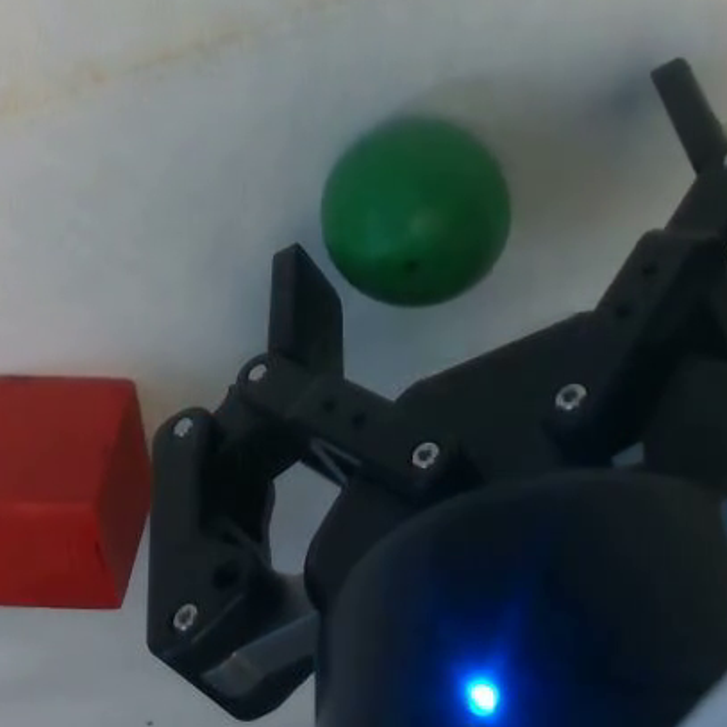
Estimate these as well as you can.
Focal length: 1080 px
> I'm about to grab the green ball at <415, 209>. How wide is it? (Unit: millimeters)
It's about 42 millimeters across.
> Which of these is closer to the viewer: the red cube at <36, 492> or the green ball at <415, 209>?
The green ball, it seems.
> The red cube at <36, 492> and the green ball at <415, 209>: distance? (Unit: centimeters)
Somewhere around 13.5 centimeters.
